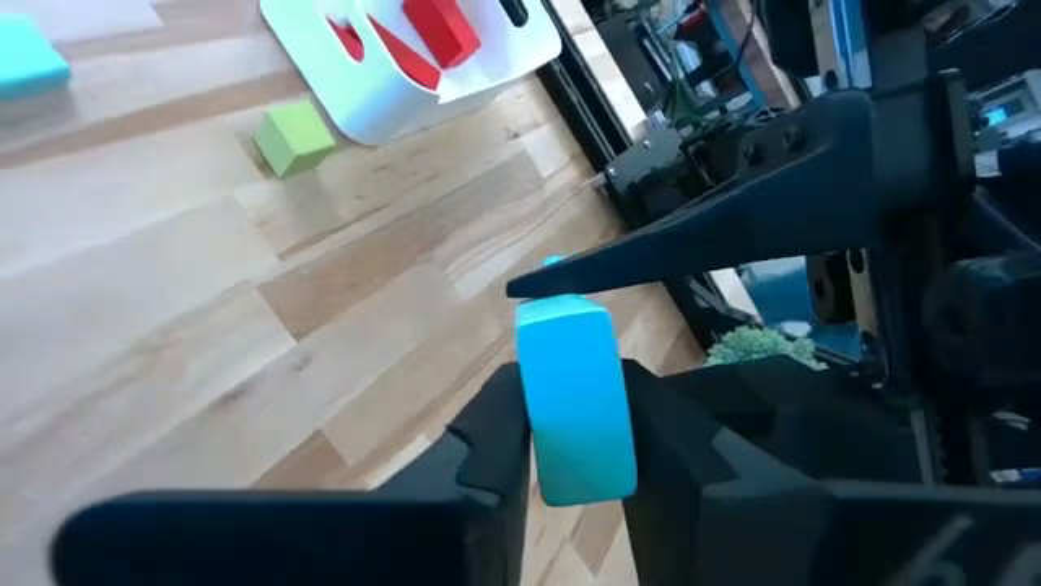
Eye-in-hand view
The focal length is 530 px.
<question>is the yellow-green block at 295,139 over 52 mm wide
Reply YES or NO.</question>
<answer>NO</answer>
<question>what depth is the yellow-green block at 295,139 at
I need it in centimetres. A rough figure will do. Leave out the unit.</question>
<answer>30</answer>
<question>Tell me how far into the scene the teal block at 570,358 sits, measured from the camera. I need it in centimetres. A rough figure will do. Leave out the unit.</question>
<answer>8</answer>
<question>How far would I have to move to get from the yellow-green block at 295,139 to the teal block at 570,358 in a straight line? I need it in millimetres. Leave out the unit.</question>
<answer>281</answer>
